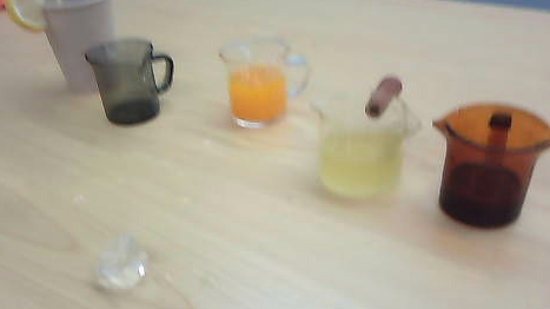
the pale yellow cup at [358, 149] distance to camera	0.361 m
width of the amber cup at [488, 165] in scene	0.060 m
